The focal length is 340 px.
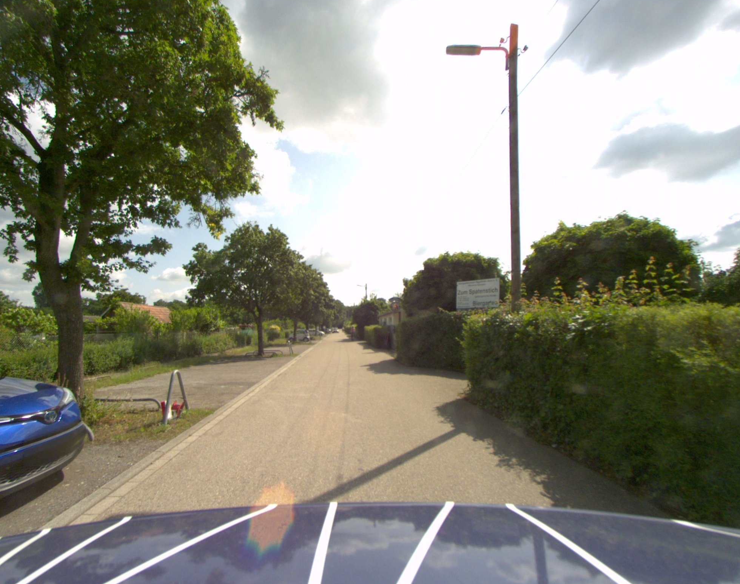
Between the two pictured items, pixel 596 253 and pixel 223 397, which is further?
pixel 596 253

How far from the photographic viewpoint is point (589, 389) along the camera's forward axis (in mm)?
4035

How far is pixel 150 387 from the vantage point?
9432 mm

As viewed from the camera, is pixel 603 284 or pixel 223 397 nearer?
pixel 223 397

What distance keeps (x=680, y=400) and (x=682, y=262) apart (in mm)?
9237

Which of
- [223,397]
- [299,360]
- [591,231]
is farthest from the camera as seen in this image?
[299,360]

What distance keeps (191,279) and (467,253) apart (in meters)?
14.2

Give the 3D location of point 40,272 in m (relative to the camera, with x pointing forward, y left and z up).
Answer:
(5.04, 5.29, 0.33)

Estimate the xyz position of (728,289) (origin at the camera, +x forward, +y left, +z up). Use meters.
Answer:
(11.29, -10.34, -0.03)

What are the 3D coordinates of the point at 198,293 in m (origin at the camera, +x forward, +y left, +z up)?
(17.92, 9.40, -0.09)

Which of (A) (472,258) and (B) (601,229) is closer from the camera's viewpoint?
(B) (601,229)

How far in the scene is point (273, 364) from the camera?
52.1 ft

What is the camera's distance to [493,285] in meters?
12.3

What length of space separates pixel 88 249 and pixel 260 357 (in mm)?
15119

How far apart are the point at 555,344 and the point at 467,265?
30.7 ft

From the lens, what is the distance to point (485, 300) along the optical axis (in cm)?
1249

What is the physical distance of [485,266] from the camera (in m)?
14.3

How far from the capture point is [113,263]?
5720 mm

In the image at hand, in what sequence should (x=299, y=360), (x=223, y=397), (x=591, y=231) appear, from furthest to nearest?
(x=299, y=360)
(x=591, y=231)
(x=223, y=397)

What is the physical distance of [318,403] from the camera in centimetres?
737

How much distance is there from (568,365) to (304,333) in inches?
1516

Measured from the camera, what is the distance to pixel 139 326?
16.5 m

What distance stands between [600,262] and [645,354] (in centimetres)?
806
